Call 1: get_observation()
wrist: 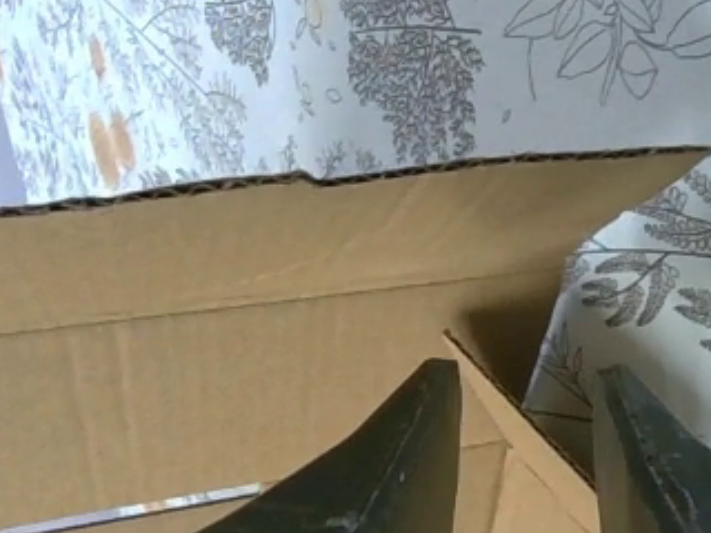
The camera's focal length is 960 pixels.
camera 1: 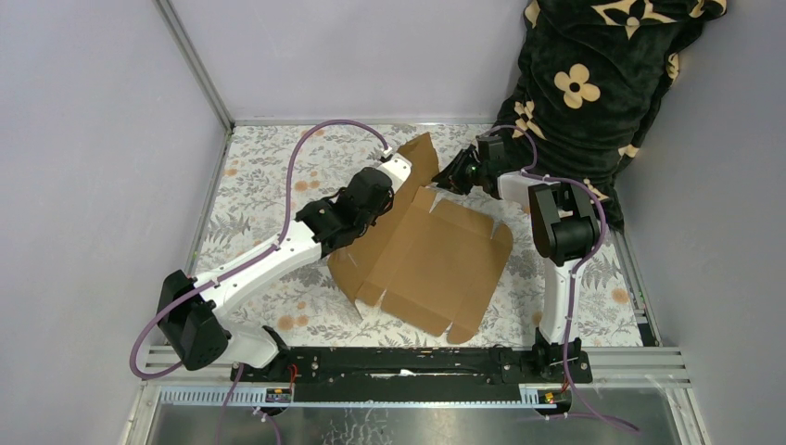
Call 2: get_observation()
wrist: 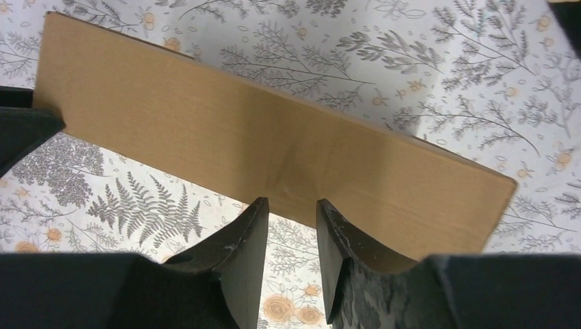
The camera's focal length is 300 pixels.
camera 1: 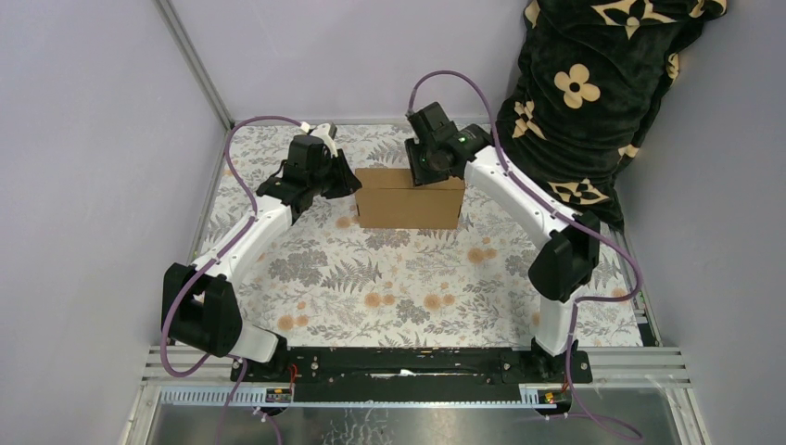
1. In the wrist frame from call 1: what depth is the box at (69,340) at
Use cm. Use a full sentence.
The distance from the camera to the box at (69,340) is 17.2 cm.
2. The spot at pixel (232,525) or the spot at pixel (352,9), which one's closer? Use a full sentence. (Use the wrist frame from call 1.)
Weighing the spot at pixel (352,9) against the spot at pixel (232,525) for camera distance, the nearer is the spot at pixel (232,525).
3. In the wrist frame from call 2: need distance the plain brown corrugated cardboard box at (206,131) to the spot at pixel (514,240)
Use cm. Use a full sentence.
The straight-line distance between the plain brown corrugated cardboard box at (206,131) and the spot at pixel (514,240) is 36.7 cm.
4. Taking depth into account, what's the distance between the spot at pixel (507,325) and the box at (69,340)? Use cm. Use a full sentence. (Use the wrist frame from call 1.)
A string stretched from the spot at pixel (507,325) to the box at (69,340) would measure 8.4 cm.
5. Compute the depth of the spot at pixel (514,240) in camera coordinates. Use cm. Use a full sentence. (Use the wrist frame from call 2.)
From the lens, the spot at pixel (514,240) is about 33.8 cm away.
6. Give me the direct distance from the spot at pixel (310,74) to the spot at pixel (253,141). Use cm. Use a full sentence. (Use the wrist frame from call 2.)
The distance from the spot at pixel (310,74) to the spot at pixel (253,141) is 19.2 cm.
